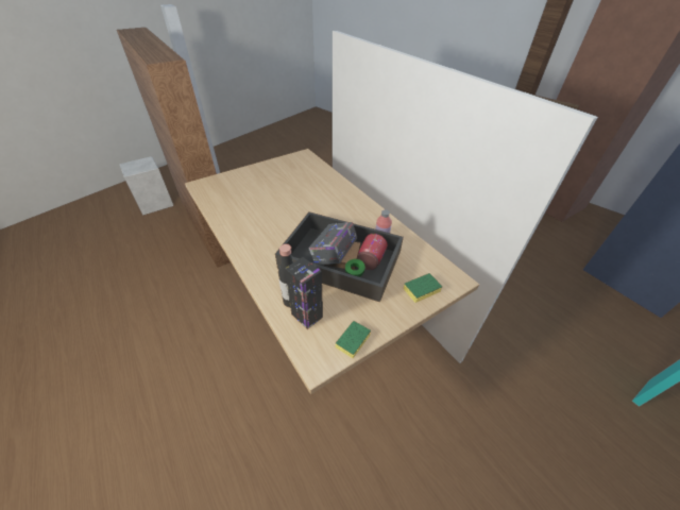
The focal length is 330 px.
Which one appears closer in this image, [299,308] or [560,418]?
[299,308]

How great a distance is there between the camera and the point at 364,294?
42.16 inches

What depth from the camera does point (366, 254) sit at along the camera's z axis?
3.649 feet

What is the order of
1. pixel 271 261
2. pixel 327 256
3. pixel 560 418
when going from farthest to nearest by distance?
pixel 560 418, pixel 271 261, pixel 327 256

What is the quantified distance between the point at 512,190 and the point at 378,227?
459mm

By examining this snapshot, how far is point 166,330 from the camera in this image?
5.890ft

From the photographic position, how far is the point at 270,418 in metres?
1.480

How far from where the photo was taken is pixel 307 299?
2.938 feet

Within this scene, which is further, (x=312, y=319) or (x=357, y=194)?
(x=357, y=194)

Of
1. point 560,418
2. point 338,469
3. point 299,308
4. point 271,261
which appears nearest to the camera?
point 299,308

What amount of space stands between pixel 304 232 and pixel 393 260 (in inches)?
14.86

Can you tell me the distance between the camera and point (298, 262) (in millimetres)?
895

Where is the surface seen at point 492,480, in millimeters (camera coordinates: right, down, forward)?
(612, 906, 1323)

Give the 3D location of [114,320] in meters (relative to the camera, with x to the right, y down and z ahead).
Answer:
(-1.260, 0.365, 1.839)

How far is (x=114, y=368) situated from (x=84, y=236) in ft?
3.956

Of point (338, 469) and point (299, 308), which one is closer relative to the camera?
point (299, 308)

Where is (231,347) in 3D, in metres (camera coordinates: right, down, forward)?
(-0.571, 0.487, 1.728)

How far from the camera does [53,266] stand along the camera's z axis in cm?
212.8

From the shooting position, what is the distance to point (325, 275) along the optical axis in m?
1.085

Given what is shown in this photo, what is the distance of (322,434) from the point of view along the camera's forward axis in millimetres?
1437

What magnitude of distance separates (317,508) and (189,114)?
1.737m

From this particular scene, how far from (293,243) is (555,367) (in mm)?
1483

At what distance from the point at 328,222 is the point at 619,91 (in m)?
2.036
